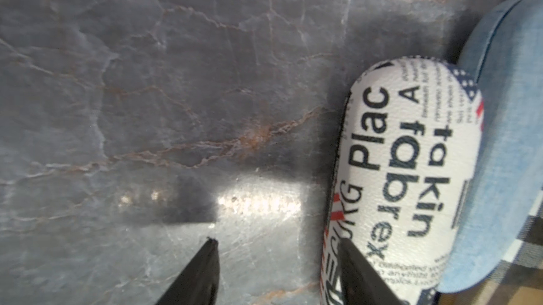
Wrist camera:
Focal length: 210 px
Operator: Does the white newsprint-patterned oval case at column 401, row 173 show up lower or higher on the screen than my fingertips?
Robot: higher
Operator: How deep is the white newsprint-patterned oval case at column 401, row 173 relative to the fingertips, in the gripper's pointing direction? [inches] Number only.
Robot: 0.3
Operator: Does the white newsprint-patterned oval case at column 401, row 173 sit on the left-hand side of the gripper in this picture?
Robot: no
